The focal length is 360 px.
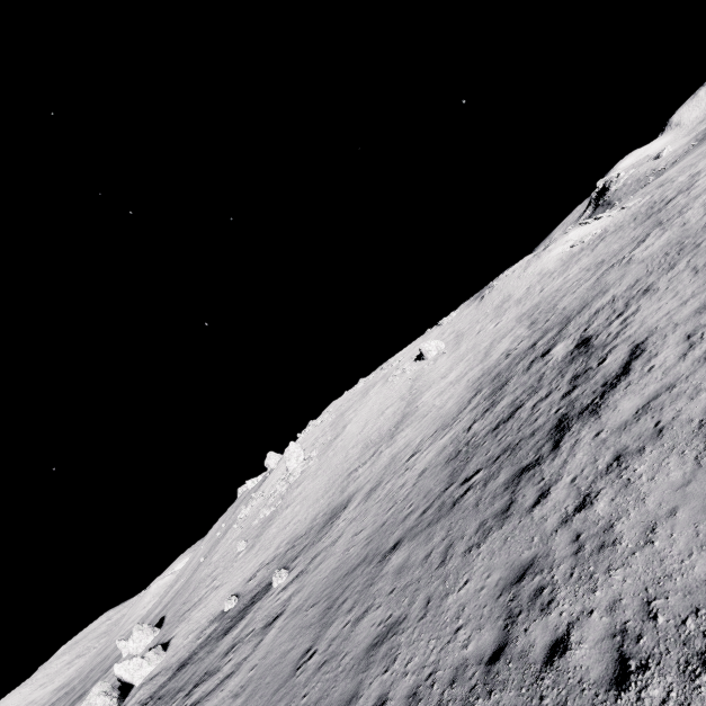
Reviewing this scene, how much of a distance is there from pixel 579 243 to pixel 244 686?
51.1 m

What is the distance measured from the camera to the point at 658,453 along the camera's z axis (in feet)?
24.5

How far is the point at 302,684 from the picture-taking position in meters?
10.2

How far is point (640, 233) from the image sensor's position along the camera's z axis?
2866cm

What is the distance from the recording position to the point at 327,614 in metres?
13.0

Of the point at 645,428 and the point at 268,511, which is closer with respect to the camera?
the point at 645,428

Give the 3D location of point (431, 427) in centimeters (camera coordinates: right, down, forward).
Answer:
(569, 538, 2590)

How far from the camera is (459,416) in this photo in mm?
22854

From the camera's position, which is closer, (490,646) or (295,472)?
(490,646)

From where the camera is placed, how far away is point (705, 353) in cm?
921

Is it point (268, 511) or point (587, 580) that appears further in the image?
point (268, 511)

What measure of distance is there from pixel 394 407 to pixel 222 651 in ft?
87.1

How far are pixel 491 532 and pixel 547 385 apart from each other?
28.0ft

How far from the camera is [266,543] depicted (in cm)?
3378

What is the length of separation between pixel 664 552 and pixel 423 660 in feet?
16.6

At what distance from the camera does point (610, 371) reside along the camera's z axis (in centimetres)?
1240

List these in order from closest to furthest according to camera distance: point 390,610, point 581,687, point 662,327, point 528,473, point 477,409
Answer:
point 581,687
point 390,610
point 528,473
point 662,327
point 477,409

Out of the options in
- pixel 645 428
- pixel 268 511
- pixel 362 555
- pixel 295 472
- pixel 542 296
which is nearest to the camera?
pixel 645 428

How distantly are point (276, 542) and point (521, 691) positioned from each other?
3023 centimetres

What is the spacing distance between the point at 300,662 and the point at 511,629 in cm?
828

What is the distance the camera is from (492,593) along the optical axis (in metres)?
7.60

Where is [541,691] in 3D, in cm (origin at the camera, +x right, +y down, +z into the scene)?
(271, 488, 519)

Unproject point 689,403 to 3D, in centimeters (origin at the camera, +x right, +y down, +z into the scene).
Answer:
(748, 114, 803)
